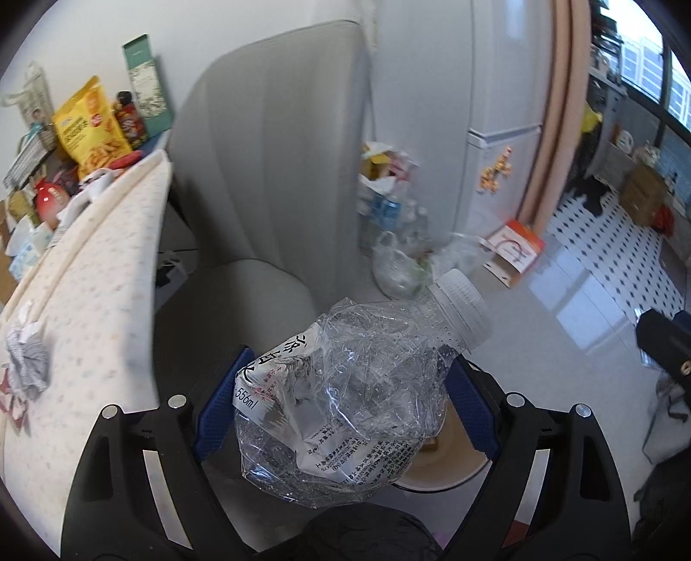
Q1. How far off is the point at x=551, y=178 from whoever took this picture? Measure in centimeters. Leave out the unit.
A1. 78.2

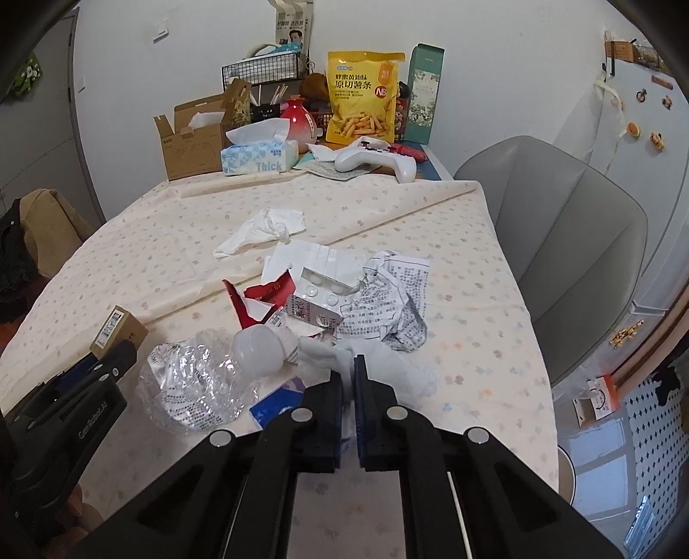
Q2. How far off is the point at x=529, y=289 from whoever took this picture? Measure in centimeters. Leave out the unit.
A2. 46.9

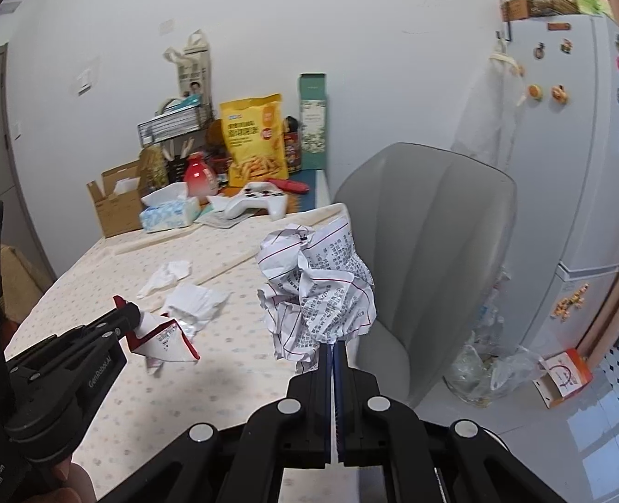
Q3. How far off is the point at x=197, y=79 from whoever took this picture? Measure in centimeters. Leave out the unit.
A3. 82.6

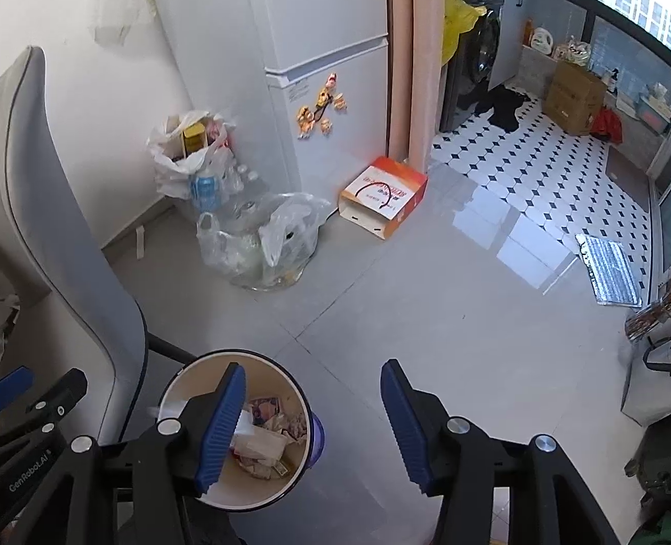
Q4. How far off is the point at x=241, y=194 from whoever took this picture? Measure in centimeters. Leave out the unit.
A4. 93.2

